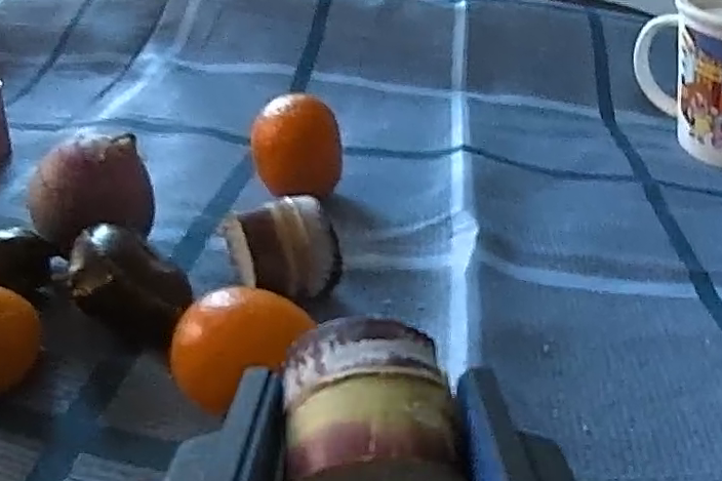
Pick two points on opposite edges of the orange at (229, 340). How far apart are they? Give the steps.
True size ~ 3.5 cm
Edge pixels: (181, 389), (276, 294)
Size in pixels = sqrt((276 - 181)**2 + (389 - 294)**2) = 134 px
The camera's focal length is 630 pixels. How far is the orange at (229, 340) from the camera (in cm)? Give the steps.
Depth = focal length * true size / size in pixels = 630 * 3.5 / 134 = 16.5 cm
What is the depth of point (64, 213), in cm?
19.4
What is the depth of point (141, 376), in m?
0.17
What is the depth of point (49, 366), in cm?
17.2
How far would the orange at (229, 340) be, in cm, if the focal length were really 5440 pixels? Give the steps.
Depth = focal length * true size / size in pixels = 5440 * 3.5 / 134 = 142.1 cm
